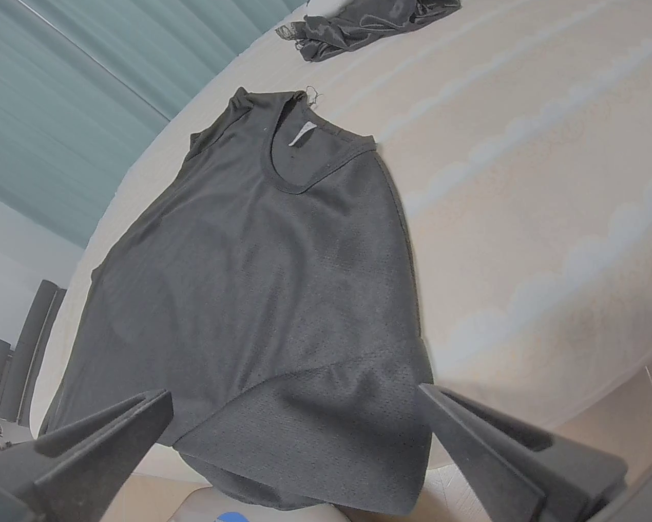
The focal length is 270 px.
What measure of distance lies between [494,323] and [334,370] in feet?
0.234

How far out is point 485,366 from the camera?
3.79 inches

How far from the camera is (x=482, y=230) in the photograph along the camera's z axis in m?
0.119

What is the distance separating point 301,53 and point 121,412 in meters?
0.490

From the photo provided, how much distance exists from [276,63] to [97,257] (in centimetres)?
72.6

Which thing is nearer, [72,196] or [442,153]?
[442,153]

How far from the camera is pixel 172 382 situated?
0.579 feet

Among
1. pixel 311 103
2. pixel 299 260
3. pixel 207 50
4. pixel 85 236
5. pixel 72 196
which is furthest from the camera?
pixel 85 236

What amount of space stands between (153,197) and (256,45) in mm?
783

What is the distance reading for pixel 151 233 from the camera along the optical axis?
0.358 meters

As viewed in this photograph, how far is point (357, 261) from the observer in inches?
5.57

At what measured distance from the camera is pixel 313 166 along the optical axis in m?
0.211

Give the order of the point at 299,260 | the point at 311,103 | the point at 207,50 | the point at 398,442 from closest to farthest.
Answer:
the point at 398,442
the point at 299,260
the point at 311,103
the point at 207,50

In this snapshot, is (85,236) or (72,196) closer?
(72,196)

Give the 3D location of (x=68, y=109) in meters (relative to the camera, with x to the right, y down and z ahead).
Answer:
(-1.634, -1.004, 1.076)

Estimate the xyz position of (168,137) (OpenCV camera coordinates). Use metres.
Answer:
(-0.585, -0.475, 0.842)

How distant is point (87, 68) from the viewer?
0.957 meters

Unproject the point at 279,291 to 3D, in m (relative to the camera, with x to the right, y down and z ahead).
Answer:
(-0.029, 0.019, 0.162)

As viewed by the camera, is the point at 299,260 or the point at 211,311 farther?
the point at 211,311

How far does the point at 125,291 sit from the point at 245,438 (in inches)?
12.63

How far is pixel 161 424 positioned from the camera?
7.4 centimetres

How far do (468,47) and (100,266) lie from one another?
0.724 m

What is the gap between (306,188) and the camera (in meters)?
0.199
